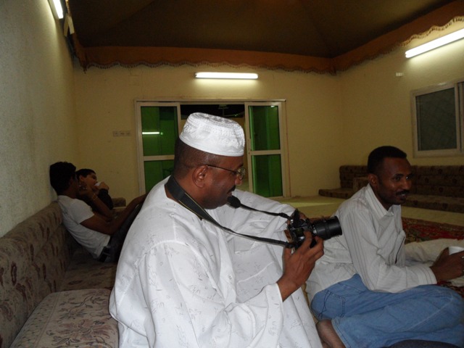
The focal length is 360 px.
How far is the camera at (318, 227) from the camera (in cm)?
112.0
